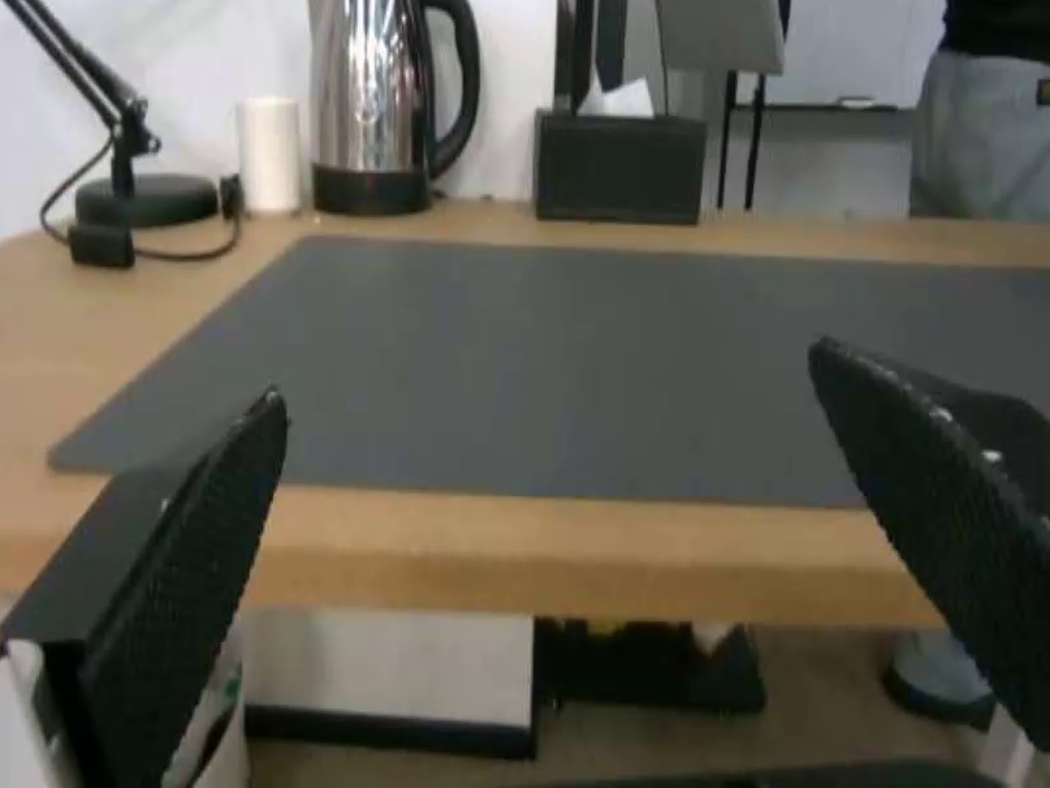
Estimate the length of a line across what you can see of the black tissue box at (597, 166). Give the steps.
Real size: about 19.9 cm
Edges: (535, 164), (701, 171)
Apparent size = sqrt((701 - 535)^2 + (171 - 164)^2) = 166 px
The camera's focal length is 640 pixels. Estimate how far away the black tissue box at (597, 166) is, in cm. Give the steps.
Depth = focal length * real size / apparent size = 640 * 19.9 / 166 = 76.7 cm
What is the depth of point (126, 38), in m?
0.840
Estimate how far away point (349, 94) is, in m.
0.709
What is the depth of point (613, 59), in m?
0.940
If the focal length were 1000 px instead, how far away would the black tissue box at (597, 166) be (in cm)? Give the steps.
Depth = focal length * real size / apparent size = 1000 * 19.9 / 166 = 119.9 cm
